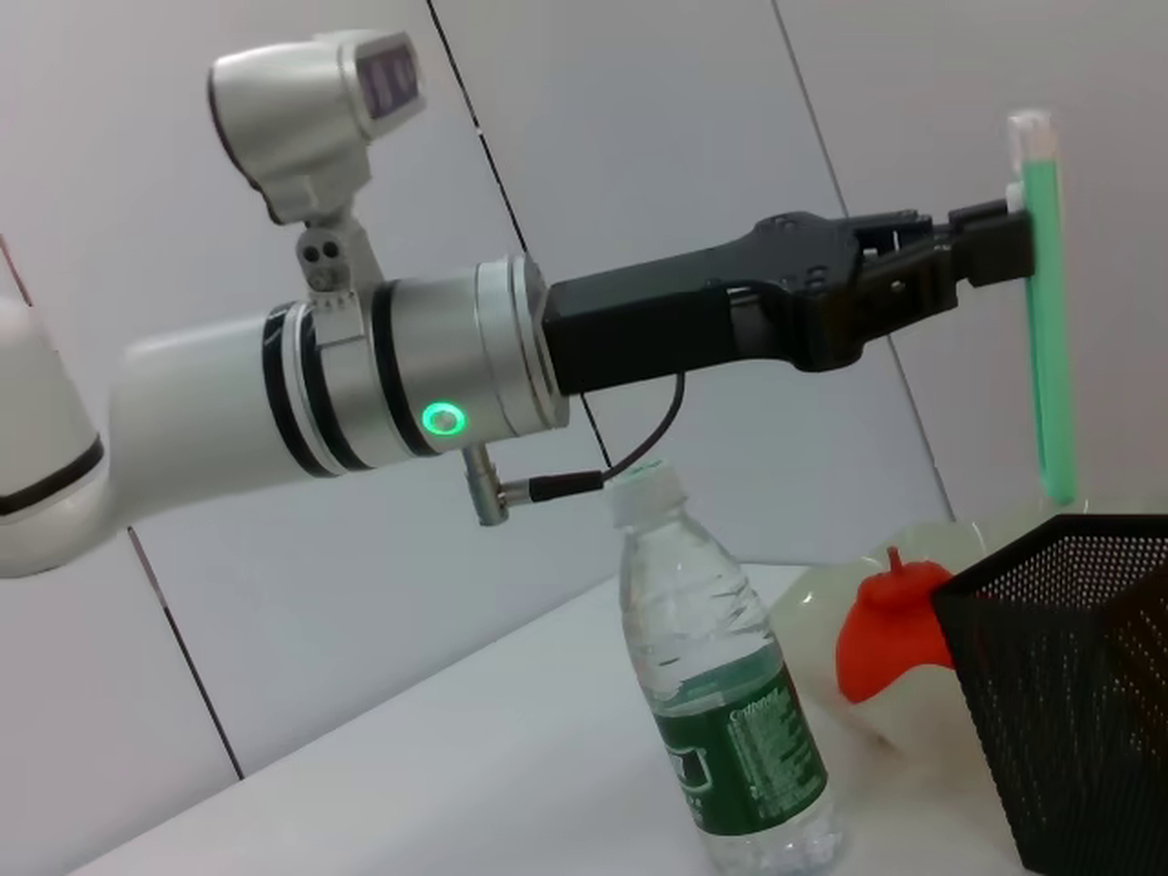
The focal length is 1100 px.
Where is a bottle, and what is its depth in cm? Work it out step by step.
Position in the image: (723, 701)
Edge pixels: (646, 699), (779, 649)
Size in the image = √((779 − 646)² + (699 − 649)²) = 142 px
Real size ≈ 5.8 cm
Depth = focal length × real size ÷ size in the image = 1100 × 5.8 ÷ 142 = 44.9 cm
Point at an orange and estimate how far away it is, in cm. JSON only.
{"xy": [887, 632], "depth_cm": 52.8}
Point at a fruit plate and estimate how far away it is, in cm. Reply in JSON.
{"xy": [949, 544], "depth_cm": 62.4}
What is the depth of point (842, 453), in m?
0.767
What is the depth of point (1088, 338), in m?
0.571
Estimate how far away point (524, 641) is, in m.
0.942
